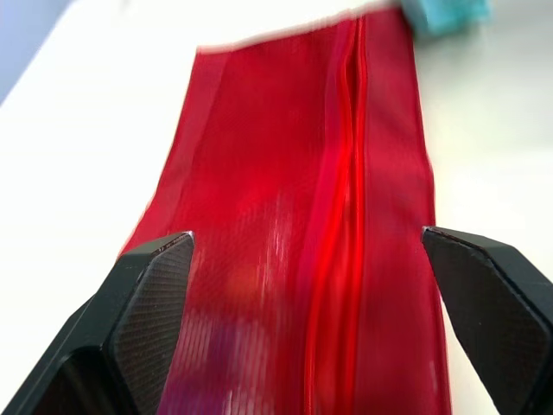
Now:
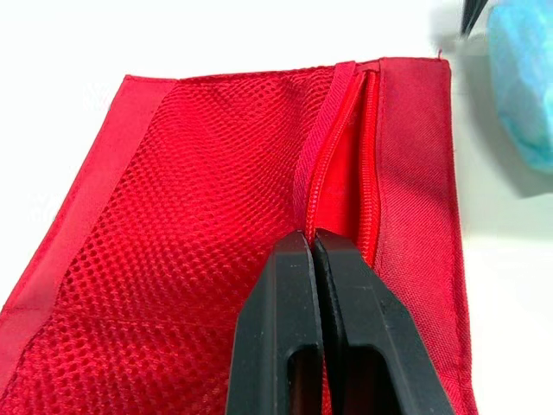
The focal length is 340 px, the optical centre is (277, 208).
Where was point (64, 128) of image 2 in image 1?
[142, 107]
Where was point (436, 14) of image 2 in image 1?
out of view
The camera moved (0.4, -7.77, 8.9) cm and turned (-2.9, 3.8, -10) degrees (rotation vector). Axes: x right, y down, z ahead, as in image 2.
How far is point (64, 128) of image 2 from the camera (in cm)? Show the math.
Same point in image 1: (142, 107)
Lens distortion: small
With the camera's turn undone = (142, 107) rotated by (2.9, -3.8, 10) degrees = (135, 60)
Parallax in x = 135 − 64 = 71 px
Pixels from centre = 135 − 277 = -142 px
Depth = (focal length × move right − pixels from centre × move ahead) / parallax = (340 × 0.4 − (-142) × 8.9) / 71 = (136 − (-1263.8)) / 71 = 1399.8 / 71 = 19.7 cm
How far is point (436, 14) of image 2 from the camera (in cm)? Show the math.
Same point in image 1: out of view, so can't triangulate
Depth by eye ≈ 17.9 cm
